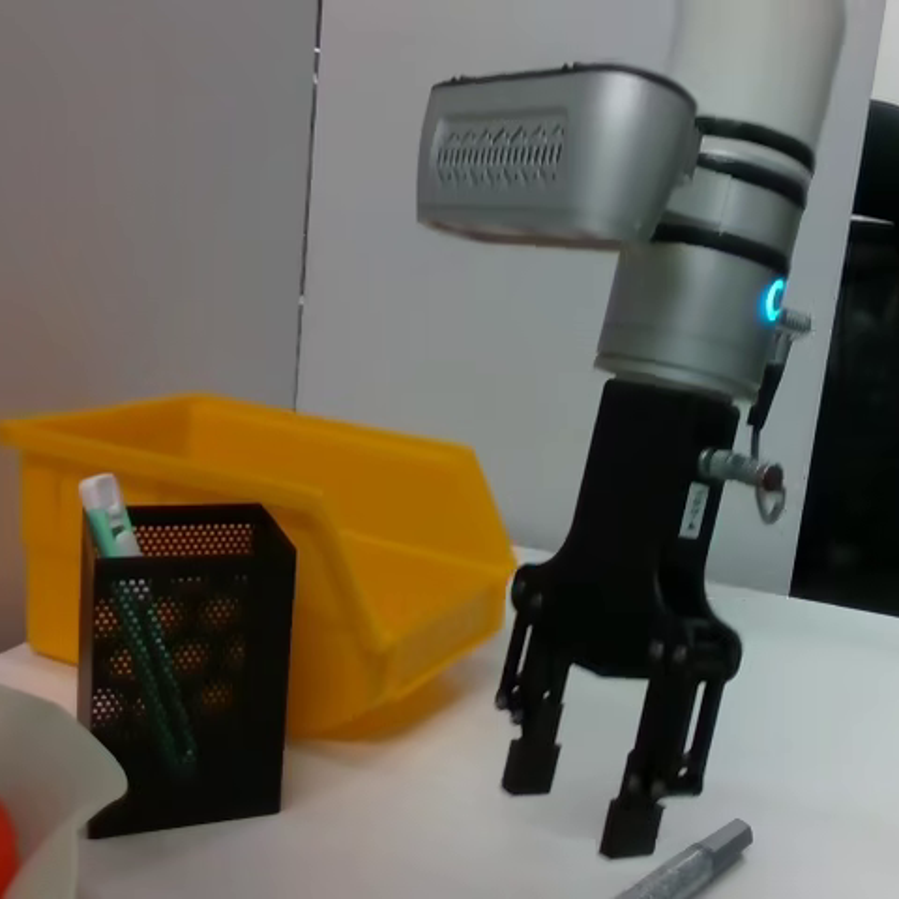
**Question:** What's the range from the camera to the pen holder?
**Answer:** 42.7 cm.

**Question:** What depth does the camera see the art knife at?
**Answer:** I'd say 43.0 cm.

